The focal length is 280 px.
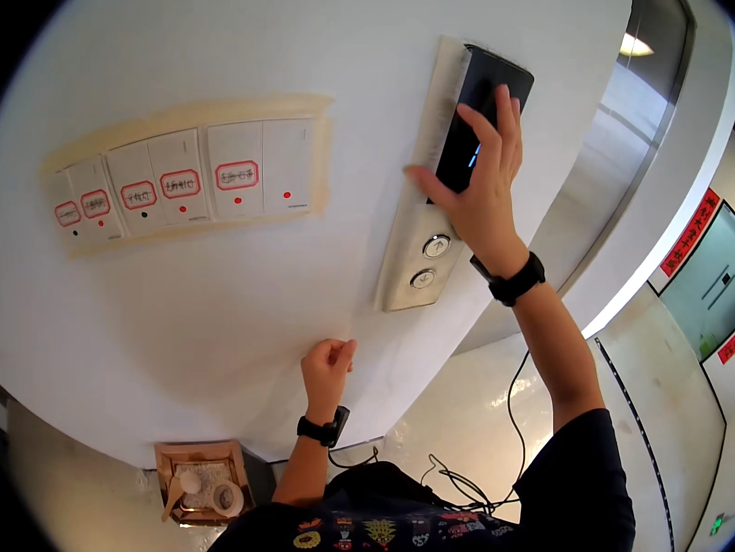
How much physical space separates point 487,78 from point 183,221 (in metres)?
0.289

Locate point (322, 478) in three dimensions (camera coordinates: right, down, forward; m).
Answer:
(-0.072, 0.295, 0.331)

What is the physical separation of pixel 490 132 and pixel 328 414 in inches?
14.94

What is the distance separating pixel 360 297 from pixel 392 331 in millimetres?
131

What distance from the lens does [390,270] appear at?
0.327m

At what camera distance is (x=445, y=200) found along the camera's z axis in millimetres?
232

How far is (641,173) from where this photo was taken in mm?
917

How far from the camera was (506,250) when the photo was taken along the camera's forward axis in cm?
23.0

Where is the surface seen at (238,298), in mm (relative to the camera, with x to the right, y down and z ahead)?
(-152, 26, 307)

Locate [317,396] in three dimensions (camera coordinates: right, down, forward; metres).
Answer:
(-0.071, 0.166, 0.360)

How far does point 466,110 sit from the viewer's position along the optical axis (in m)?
0.178

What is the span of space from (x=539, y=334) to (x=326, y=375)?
273mm

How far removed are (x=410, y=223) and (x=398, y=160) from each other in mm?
71

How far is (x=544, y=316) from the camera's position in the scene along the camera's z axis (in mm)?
236

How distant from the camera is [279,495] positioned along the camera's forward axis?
298mm

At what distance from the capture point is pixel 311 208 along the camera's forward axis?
0.233 meters

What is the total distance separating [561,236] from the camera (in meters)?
1.286

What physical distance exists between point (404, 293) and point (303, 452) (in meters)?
0.266
